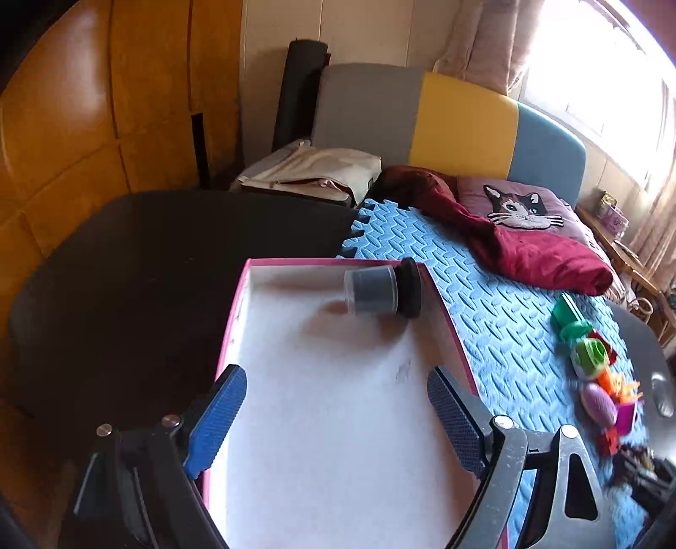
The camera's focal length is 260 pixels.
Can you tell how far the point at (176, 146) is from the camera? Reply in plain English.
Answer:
The point at (176, 146) sits 0.753 m from the camera.
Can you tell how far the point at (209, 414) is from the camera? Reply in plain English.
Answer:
The point at (209, 414) sits 0.076 m from the camera.
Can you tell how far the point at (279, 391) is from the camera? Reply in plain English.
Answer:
The point at (279, 391) sits 0.189 m from the camera.
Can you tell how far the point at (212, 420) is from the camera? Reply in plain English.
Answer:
The point at (212, 420) sits 0.077 m from the camera.
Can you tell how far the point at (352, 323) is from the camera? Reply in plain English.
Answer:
The point at (352, 323) sits 0.241 m from the camera.
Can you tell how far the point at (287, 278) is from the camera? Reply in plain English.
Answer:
The point at (287, 278) sits 0.261 m from the camera.
